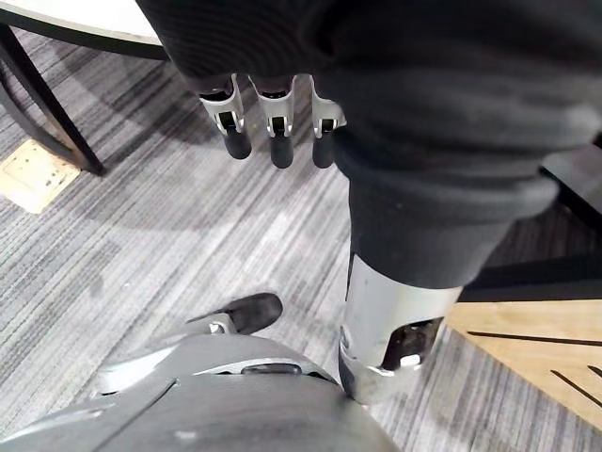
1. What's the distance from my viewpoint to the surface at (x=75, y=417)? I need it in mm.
114 mm.
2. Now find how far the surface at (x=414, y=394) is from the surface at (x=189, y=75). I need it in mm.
682 mm.
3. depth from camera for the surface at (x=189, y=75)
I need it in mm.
96 mm.
